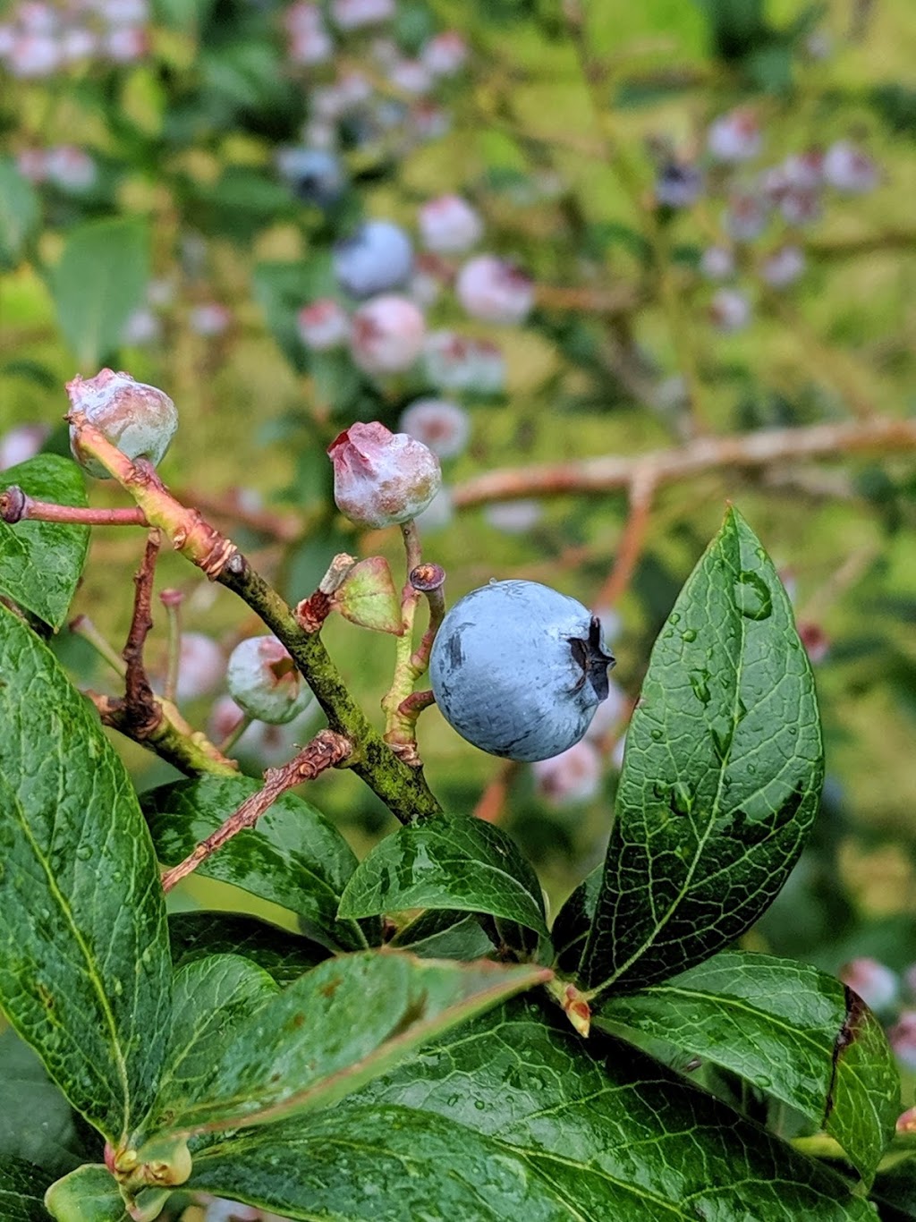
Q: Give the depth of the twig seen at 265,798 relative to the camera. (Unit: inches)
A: Around 5.6 inches
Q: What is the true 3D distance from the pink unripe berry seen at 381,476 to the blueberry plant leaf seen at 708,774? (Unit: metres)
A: Around 0.037 metres
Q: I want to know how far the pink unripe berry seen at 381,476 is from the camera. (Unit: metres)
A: Around 0.152 metres
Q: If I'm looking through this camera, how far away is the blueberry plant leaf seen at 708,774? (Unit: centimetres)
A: Around 14.7 centimetres
